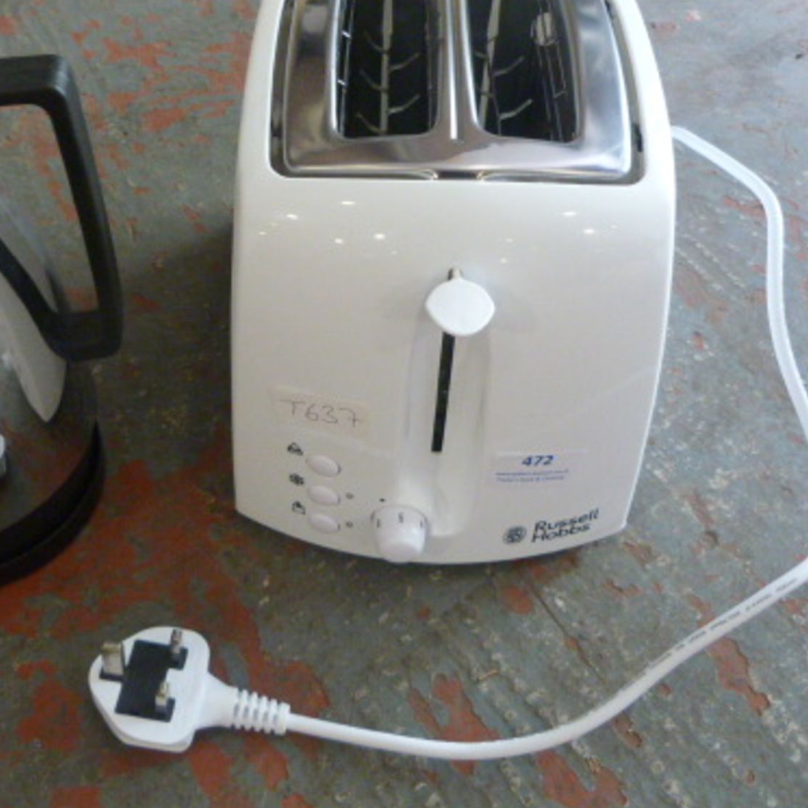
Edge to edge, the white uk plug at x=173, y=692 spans 5.1 cm.
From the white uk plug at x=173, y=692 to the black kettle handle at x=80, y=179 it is 22.0 cm.
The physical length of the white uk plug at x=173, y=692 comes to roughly 8.5 cm.
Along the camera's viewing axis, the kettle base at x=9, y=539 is 62.0 cm out.
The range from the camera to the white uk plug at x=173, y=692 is 58.1 cm.
